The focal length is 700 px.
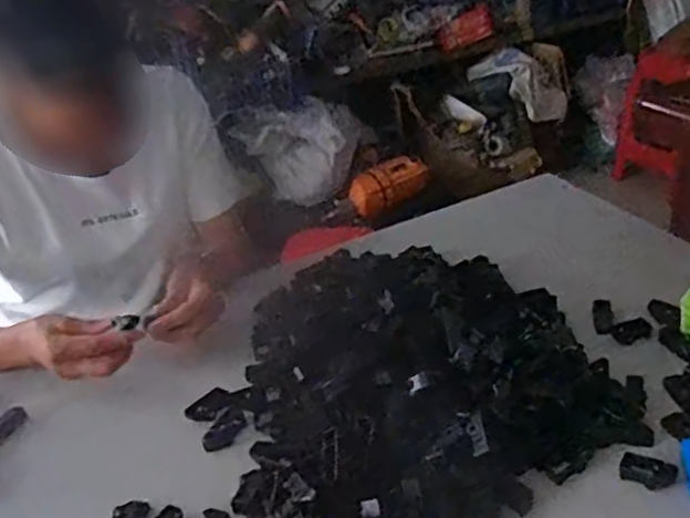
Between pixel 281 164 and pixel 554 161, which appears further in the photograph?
pixel 554 161

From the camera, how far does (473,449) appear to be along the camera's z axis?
615mm

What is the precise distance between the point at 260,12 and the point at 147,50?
0.300 metres

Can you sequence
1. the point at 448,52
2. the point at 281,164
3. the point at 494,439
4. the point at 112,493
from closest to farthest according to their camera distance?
the point at 494,439 < the point at 112,493 < the point at 281,164 < the point at 448,52

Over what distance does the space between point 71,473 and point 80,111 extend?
18.62 inches

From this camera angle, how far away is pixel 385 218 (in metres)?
1.955

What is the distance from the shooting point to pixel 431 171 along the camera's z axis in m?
2.102

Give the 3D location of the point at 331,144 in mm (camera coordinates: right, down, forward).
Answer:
(-31, -313, 1940)

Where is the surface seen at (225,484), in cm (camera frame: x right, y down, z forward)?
(-11.0, 21.3, 68.7)

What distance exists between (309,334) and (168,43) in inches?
47.18

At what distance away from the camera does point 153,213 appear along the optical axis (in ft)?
3.394

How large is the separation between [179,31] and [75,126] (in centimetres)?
85.3

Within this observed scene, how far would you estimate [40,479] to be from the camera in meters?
0.750

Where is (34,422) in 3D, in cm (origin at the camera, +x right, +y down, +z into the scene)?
(-33.4, 17.9, 82.6)

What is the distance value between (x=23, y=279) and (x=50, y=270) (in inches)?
1.59

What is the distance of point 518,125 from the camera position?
7.066 feet

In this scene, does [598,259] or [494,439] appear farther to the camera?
[598,259]

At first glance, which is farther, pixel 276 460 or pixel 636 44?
pixel 636 44

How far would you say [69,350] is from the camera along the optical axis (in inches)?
31.04

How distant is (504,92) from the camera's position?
2139 mm

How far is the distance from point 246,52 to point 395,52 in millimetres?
485

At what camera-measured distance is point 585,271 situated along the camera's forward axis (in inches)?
39.44

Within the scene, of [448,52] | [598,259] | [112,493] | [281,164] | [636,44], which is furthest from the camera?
[636,44]
